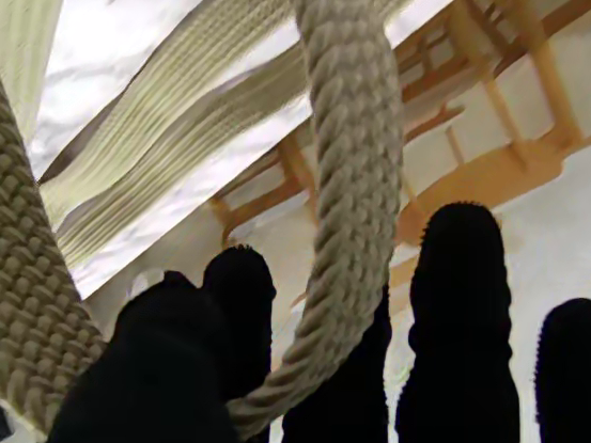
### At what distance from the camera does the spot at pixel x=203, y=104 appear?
approx. 40.2 centimeters

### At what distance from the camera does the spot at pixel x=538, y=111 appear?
approx. 58.9 centimeters

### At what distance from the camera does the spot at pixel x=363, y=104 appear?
approx. 9.5 centimeters

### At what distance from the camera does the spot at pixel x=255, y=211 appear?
approx. 73.5 centimeters

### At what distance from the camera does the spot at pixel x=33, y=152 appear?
approx. 38.4 centimeters

